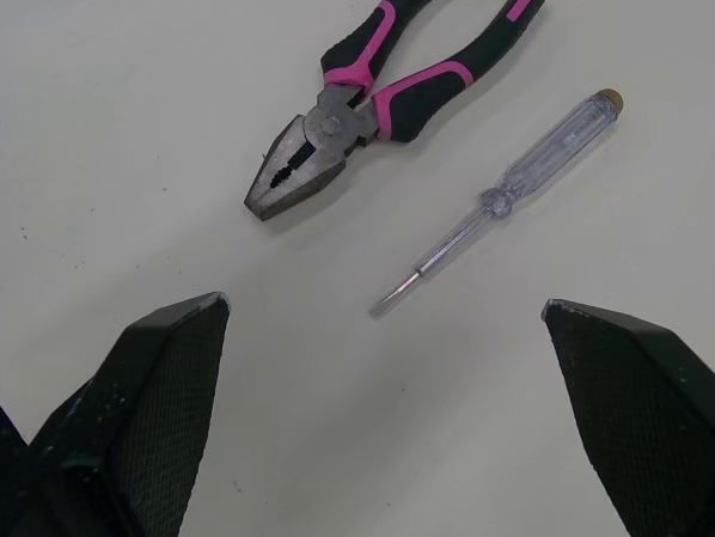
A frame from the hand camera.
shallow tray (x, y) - Can't see any shallow tray
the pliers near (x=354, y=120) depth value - 18.1 centimeters
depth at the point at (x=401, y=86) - 18.2 centimeters
